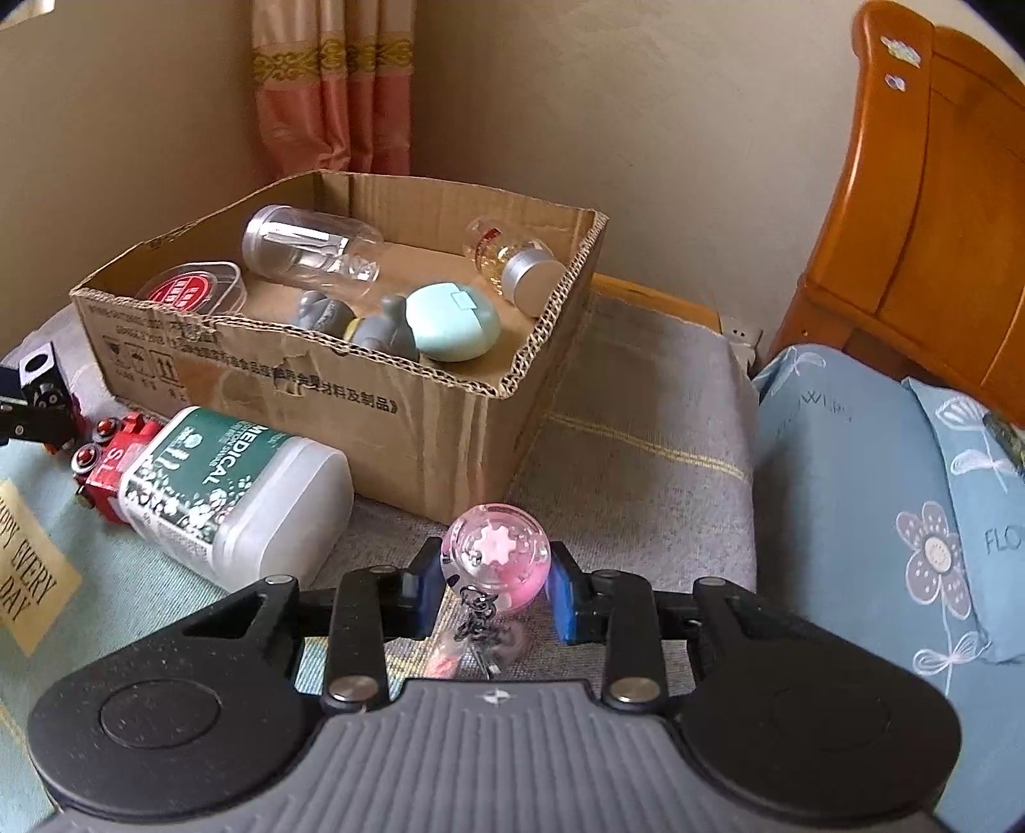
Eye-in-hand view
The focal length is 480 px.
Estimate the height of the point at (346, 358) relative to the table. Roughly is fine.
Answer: Its height is 3 in.
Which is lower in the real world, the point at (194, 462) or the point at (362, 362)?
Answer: It's the point at (194, 462).
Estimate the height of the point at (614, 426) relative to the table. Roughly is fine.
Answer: Its height is 0 in.
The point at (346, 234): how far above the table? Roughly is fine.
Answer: It's 2 in up.
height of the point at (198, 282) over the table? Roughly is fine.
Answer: Its height is 2 in.
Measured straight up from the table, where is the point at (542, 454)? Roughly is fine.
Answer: Its height is 0 in.
